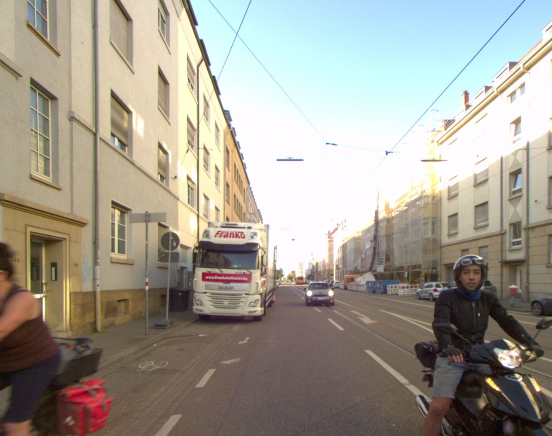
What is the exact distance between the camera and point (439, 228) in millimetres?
30286

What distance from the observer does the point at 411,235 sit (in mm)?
32963

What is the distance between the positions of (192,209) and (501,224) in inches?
795

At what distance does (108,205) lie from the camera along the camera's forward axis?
10412 millimetres

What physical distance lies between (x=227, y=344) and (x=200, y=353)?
3.88 feet

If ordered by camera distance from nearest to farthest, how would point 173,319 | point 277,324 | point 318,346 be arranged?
point 318,346 → point 277,324 → point 173,319

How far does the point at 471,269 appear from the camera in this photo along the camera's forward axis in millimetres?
24934

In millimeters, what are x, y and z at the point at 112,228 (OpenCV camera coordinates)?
(-5080, 406, 10940)

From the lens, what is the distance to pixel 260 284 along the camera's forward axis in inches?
455

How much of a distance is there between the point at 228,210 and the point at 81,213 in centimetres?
2260

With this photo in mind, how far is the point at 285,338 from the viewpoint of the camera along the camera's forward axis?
8904mm

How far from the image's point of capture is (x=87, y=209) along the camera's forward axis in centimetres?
948

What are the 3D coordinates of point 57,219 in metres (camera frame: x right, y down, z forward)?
(-4.90, 0.12, 8.02)

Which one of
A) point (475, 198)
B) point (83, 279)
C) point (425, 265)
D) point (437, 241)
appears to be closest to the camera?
point (83, 279)

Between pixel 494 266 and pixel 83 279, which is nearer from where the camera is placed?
pixel 83 279

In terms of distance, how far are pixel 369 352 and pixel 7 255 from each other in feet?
24.6

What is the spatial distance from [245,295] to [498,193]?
20428 mm

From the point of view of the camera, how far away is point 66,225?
27.5 ft

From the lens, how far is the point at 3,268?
21.4ft

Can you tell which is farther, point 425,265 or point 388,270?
point 388,270

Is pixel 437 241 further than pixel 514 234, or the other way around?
pixel 437 241

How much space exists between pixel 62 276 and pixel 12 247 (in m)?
1.56

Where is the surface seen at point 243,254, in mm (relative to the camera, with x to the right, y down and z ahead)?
(-1082, 1336, 11716)
